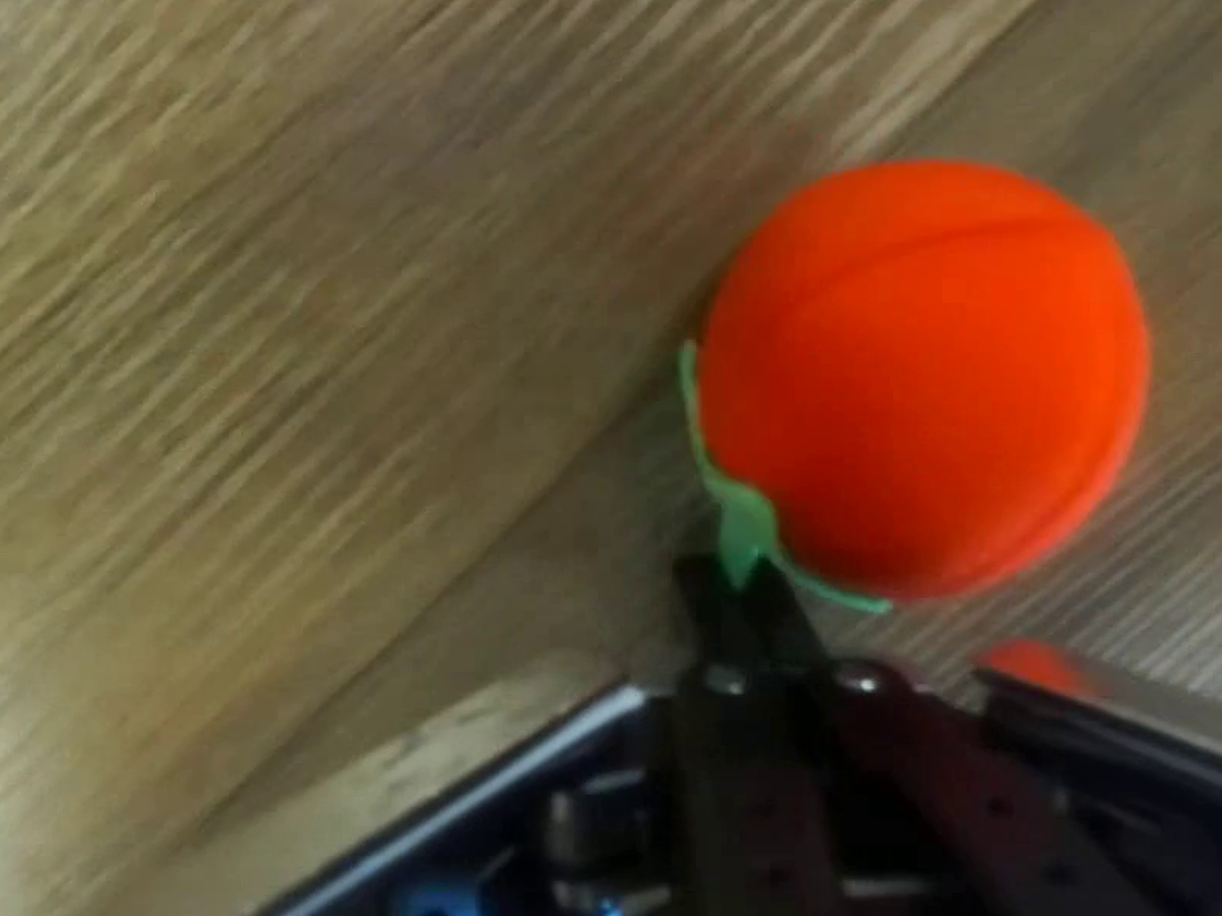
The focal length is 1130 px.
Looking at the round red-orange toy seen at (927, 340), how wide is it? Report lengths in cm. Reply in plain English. The physical width of the round red-orange toy seen at (927, 340) comes out to 5.6 centimetres.
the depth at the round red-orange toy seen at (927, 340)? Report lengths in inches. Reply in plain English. In this image, the depth of the round red-orange toy seen at (927, 340) is roughly 5.5 inches.
